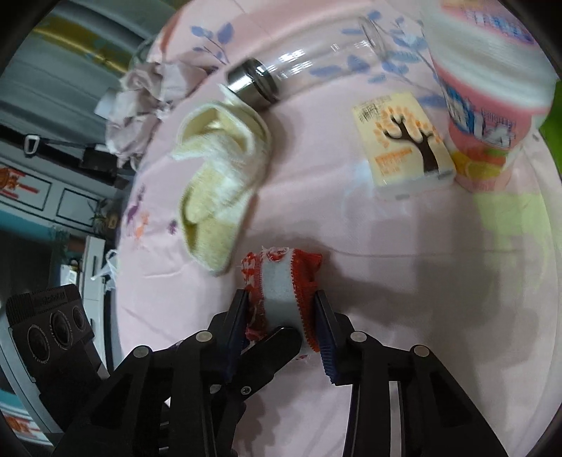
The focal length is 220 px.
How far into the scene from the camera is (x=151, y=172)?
1.240 ft

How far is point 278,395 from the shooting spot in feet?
0.44

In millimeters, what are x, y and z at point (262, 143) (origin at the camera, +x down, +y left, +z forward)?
(-86, 15, 179)

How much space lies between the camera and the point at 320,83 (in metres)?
0.19

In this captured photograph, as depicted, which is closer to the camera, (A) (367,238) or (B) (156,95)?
(A) (367,238)

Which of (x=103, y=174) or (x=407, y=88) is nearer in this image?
(x=407, y=88)

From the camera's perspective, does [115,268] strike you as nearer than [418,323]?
No

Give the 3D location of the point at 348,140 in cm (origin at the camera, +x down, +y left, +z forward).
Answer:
(-8.1, -5.6, 15.6)

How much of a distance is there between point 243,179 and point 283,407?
18.5 cm

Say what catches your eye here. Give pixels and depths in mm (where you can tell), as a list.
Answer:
- rolled red-and-grey knitted sock (281,278): 116 mm
- folded yellow-and-white towel (218,176)
- pink wipes tub (488,102)
- steel cap (253,83): 181 mm

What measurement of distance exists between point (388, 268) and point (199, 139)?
0.16m

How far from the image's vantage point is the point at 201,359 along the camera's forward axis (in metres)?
0.07

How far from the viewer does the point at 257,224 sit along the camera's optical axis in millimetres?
186

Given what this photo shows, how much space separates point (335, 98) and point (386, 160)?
109mm

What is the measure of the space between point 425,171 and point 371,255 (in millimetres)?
62

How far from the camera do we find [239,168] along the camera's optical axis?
0.16 metres

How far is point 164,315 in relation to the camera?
0.780 feet

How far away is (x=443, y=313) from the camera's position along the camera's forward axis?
94 millimetres
